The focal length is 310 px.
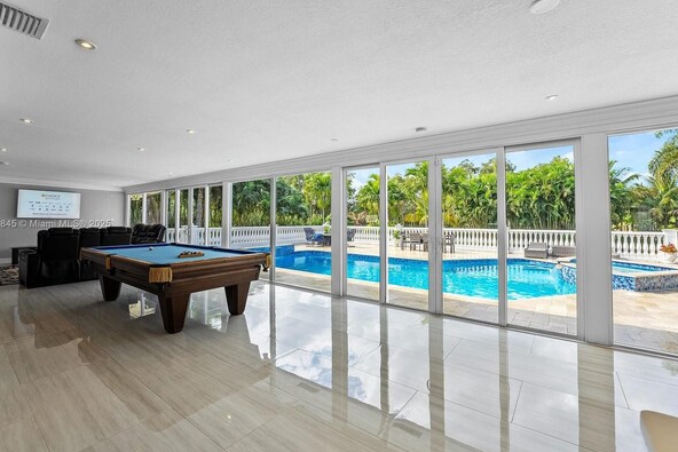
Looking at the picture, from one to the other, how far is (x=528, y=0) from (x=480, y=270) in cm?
333

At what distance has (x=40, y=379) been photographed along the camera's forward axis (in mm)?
2403

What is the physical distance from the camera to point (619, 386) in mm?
2479

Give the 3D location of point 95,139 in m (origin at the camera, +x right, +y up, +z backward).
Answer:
(-3.64, 1.30, -4.58)

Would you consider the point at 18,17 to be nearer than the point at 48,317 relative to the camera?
Yes

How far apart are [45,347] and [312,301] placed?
312 centimetres

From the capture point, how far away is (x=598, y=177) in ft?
11.1

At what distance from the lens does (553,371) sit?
106 inches

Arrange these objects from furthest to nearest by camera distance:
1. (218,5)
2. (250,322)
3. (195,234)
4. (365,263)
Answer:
(195,234) → (365,263) → (250,322) → (218,5)

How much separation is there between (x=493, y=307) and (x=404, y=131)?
2.74 metres

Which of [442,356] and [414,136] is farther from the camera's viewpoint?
[414,136]

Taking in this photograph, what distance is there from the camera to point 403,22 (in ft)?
6.32

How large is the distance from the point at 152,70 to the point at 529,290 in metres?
4.98

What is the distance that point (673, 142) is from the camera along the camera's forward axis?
129 inches

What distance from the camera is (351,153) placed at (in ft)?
17.2

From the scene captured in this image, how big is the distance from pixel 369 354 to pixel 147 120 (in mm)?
3724

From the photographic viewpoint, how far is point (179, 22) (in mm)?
1899

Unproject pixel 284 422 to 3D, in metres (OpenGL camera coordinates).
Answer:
(-0.34, -1.24, -1.96)

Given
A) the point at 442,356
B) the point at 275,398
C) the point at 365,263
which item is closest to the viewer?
the point at 275,398

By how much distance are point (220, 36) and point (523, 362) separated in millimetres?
3593

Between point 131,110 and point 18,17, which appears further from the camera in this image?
point 131,110

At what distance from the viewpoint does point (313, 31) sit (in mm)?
2005

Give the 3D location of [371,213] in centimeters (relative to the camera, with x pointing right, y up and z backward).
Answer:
(55, 22, -536)
